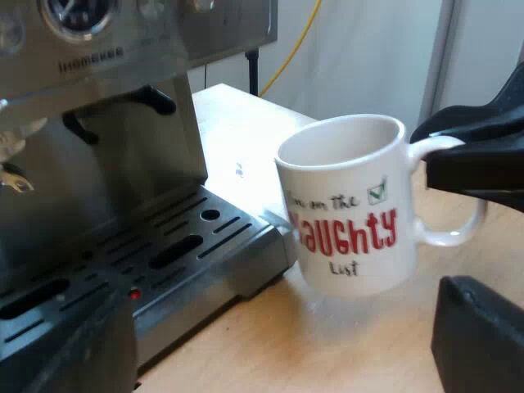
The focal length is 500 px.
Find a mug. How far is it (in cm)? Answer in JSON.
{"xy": [348, 205], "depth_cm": 27.7}
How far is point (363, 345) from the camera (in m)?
0.424
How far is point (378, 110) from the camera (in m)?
1.403
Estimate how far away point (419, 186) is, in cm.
62.9
